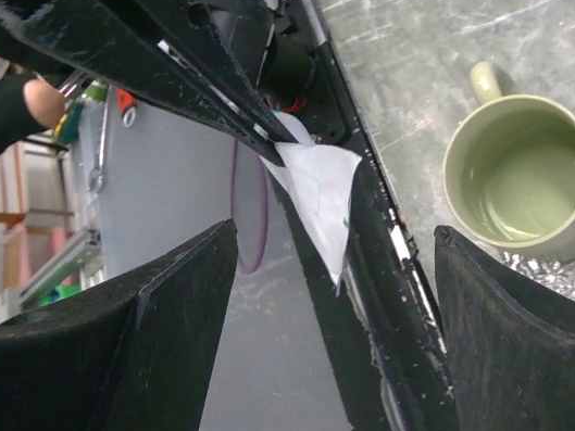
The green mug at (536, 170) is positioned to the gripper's right.
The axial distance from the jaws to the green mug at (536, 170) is 15 centimeters.
